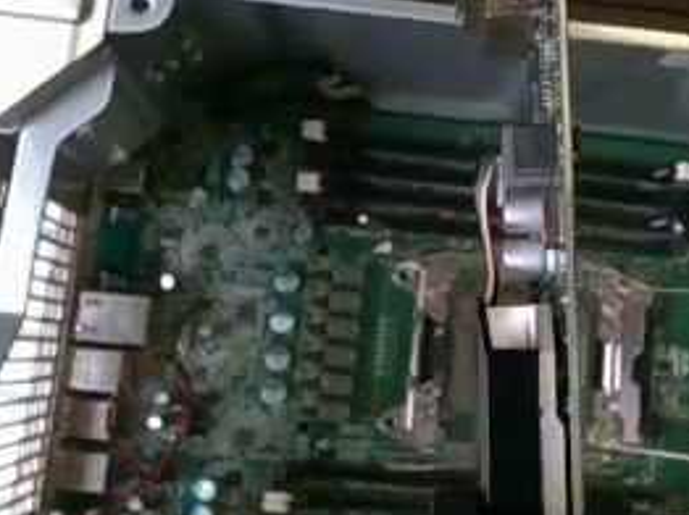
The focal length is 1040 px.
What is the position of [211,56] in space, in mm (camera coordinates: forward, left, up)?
(354, 45, 69)

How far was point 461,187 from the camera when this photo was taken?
40.6 centimetres

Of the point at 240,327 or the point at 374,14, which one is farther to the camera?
the point at 240,327

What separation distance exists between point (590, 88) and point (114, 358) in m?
0.188

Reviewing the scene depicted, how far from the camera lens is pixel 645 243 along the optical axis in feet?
1.327

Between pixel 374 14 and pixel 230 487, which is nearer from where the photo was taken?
pixel 374 14

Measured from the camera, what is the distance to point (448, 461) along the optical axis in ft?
1.302

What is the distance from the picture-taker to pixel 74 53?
0.855 feet

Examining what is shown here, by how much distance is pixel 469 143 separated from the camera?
0.408 meters

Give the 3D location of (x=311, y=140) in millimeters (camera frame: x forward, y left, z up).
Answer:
(396, 12, 45)

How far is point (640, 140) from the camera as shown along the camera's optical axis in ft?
1.334

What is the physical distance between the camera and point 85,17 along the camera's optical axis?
0.261 meters

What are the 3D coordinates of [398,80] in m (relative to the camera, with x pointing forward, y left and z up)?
(0.370, -0.020, 0.064)

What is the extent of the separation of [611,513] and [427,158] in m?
0.286

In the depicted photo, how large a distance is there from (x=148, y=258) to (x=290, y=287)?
0.181 ft

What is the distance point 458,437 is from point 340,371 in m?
0.051

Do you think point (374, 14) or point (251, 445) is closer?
point (374, 14)

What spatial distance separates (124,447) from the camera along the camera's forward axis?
1.286 feet

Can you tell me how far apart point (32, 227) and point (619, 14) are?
0.523 feet

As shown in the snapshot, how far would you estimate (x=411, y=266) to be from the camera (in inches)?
15.91

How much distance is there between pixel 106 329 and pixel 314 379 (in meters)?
0.079
